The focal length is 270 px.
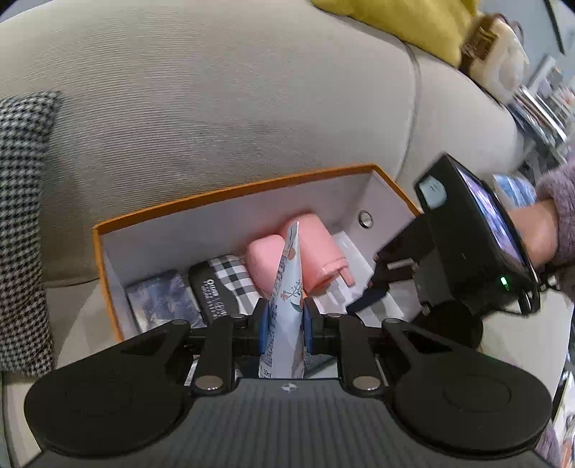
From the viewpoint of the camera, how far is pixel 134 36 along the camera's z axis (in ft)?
0.443

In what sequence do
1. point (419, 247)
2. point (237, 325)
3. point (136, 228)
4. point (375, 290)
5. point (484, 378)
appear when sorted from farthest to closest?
point (375, 290)
point (419, 247)
point (136, 228)
point (237, 325)
point (484, 378)

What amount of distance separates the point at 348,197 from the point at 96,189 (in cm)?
25.1

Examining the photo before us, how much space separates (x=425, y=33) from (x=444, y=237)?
362mm

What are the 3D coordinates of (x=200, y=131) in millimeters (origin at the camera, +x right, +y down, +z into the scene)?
(-80, -92, 209)

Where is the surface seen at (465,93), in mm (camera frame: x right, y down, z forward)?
(332, -281, 385)

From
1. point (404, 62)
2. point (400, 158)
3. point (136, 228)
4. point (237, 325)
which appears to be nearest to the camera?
point (237, 325)

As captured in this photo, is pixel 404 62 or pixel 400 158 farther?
pixel 400 158

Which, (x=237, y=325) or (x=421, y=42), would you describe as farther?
(x=421, y=42)

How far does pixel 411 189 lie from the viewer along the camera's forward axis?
431 mm

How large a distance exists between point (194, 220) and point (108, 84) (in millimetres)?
135

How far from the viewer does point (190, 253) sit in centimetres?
22.2

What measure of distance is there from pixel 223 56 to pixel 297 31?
0.082 m

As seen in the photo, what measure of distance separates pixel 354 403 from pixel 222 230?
0.625ft

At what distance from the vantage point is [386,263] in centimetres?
22.7

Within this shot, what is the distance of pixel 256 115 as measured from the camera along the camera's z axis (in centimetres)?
22.8

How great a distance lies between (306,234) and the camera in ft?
0.844

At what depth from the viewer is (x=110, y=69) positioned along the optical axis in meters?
0.139

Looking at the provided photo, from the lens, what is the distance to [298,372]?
0.389ft

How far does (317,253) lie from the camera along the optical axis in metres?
0.249

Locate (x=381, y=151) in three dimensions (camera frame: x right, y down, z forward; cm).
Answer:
(11.9, -11.8, 33.7)

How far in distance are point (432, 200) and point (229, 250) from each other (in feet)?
0.596

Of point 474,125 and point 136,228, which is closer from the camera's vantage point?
point 136,228
